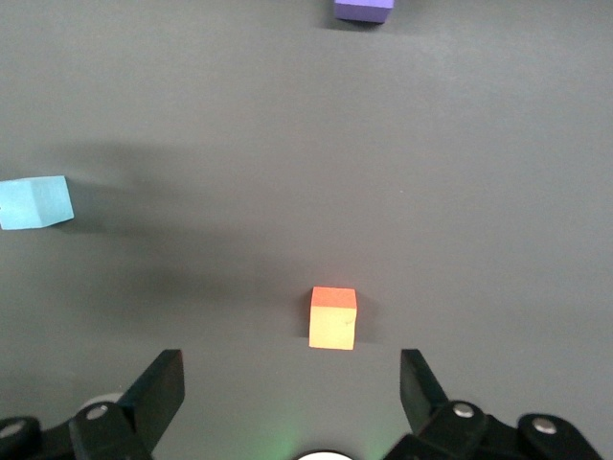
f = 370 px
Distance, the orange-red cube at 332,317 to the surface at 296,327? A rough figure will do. Straight line: 4 inches.
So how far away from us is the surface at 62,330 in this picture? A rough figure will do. The depth is 23 inches.
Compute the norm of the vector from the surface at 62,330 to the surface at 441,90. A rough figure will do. 26 inches
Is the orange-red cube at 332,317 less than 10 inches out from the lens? no
